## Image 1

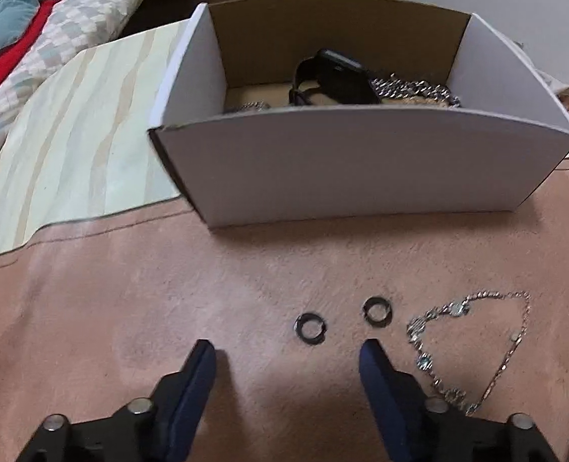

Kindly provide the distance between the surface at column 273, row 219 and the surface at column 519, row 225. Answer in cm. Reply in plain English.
The distance of the surface at column 273, row 219 from the surface at column 519, row 225 is about 14.5cm.

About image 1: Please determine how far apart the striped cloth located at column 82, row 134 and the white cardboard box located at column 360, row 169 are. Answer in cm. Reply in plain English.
The straight-line distance between the striped cloth located at column 82, row 134 and the white cardboard box located at column 360, row 169 is 21.7cm.

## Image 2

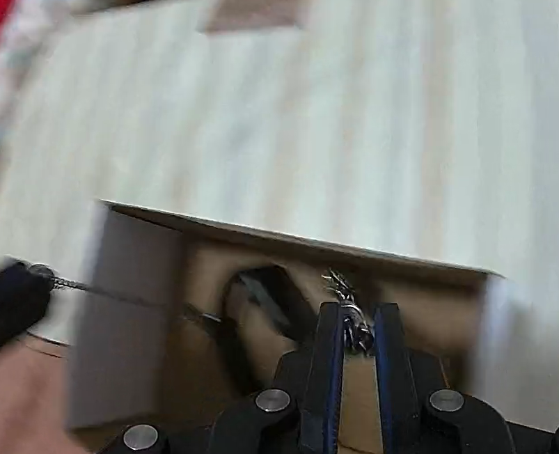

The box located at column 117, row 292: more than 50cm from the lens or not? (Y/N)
N

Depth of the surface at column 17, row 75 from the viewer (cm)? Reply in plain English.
Measured from the camera, the surface at column 17, row 75 is 37.7cm away.

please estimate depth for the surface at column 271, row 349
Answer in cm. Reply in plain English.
The camera sees the surface at column 271, row 349 at a depth of 22.1cm.

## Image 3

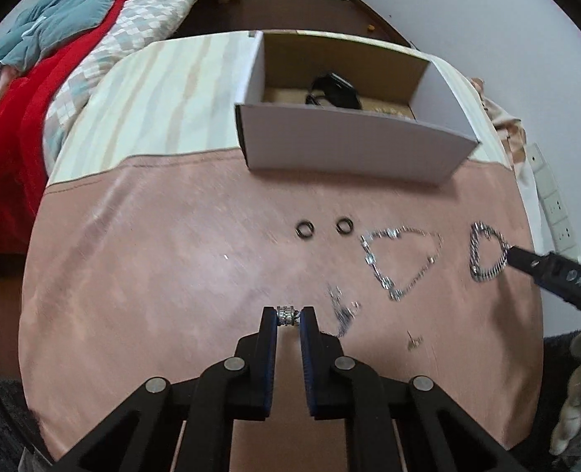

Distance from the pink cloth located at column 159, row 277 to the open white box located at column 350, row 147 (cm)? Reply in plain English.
The Euclidean distance from the open white box located at column 350, row 147 to the pink cloth located at column 159, row 277 measures 17.0cm.

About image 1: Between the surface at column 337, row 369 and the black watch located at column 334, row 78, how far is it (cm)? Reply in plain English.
Measured point to point, the black watch located at column 334, row 78 and the surface at column 337, row 369 are 16.7cm apart.

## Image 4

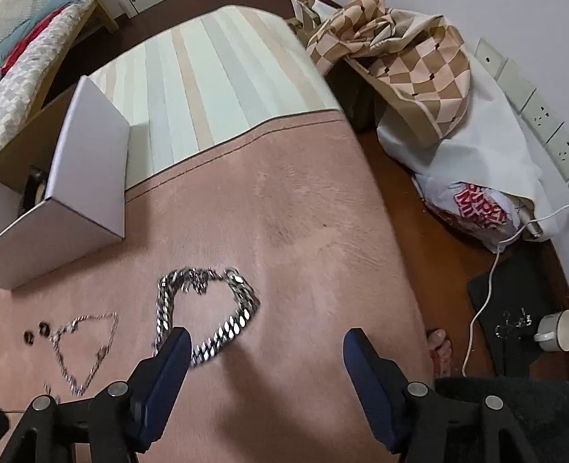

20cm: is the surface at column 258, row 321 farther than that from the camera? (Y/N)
N

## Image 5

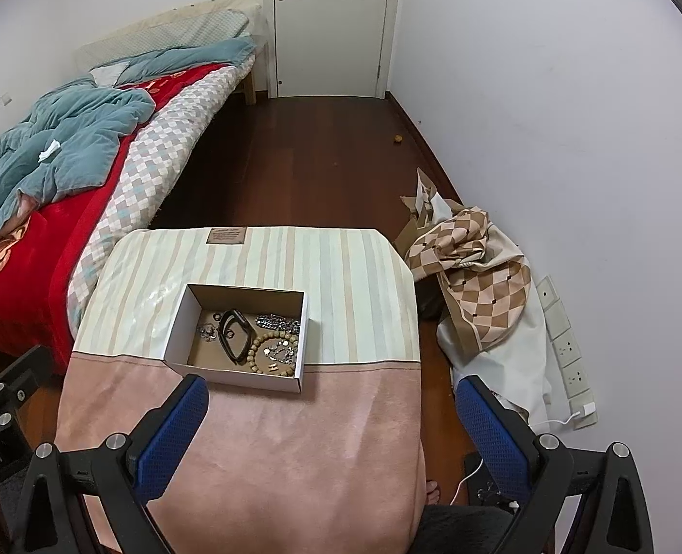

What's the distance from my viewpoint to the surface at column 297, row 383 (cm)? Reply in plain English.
The surface at column 297, row 383 is at a depth of 34.2cm.

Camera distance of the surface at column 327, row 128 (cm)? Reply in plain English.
The surface at column 327, row 128 is at a depth of 175.0cm.

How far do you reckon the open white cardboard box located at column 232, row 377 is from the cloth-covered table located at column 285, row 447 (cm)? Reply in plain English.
The Euclidean distance from the open white cardboard box located at column 232, row 377 to the cloth-covered table located at column 285, row 447 measures 11.5cm.

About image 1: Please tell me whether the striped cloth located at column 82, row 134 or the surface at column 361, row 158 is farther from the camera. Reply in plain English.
Depth comparison of the striped cloth located at column 82, row 134 and the surface at column 361, row 158: the farther is the striped cloth located at column 82, row 134.

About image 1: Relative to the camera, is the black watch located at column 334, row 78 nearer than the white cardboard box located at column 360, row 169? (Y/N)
N

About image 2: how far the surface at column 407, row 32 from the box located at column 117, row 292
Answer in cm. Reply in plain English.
The Euclidean distance from the surface at column 407, row 32 to the box located at column 117, row 292 measures 21.5cm.

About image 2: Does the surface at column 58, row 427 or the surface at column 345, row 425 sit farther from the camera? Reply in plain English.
Of the surface at column 58, row 427 and the surface at column 345, row 425, the camera is farther from the surface at column 58, row 427.

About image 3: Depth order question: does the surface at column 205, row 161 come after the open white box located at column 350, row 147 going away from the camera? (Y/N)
Y

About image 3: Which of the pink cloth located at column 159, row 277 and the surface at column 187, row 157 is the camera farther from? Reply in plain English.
Between the surface at column 187, row 157 and the pink cloth located at column 159, row 277, the one that lies farther from the camera is the surface at column 187, row 157.

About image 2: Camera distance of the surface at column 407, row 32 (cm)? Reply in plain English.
Looking through the camera, the surface at column 407, row 32 is about 22.4cm away.

